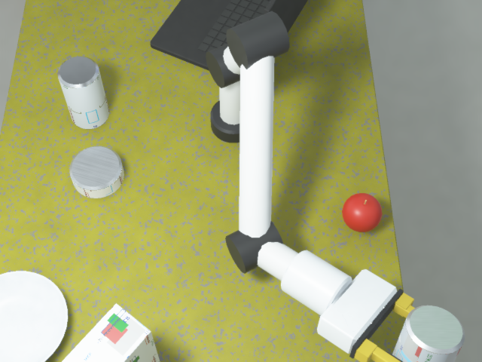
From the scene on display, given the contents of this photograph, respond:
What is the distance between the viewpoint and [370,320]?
937 mm

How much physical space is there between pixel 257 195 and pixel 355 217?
0.185m

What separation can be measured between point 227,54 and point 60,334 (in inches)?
18.52

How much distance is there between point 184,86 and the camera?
1288mm

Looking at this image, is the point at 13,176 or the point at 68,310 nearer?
the point at 68,310

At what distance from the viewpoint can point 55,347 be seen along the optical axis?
100.8 cm

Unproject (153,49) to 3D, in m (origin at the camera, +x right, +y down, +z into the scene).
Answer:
(-0.164, -0.246, 1.332)

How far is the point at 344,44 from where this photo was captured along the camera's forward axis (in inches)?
52.89

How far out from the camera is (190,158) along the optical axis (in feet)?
3.965

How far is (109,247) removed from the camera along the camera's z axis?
112.2 cm

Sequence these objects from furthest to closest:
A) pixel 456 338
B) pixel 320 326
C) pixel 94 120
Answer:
pixel 94 120
pixel 320 326
pixel 456 338

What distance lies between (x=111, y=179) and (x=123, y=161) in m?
0.067

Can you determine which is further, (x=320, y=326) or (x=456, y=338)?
(x=320, y=326)

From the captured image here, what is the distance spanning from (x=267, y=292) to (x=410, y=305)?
22.1 centimetres

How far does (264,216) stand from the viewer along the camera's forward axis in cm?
101.3

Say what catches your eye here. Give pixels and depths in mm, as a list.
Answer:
- can (83, 92): 1147 mm

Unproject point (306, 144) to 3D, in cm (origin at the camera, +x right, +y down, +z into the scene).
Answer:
(11.3, -6.3, 122.6)

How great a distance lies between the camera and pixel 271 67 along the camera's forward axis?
38.16 inches
